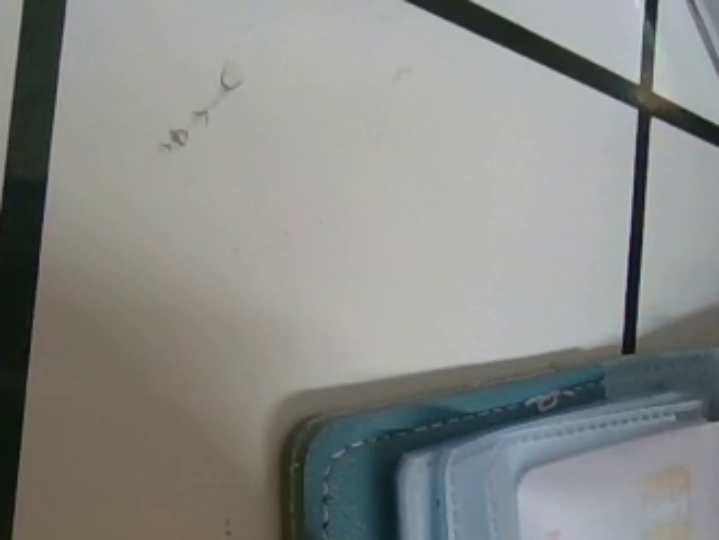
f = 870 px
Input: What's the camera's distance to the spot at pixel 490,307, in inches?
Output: About 4.6 in.
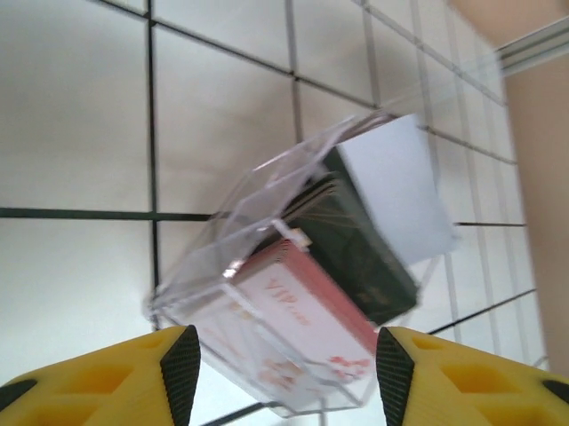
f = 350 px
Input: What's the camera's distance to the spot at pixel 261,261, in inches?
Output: About 5.8 in.
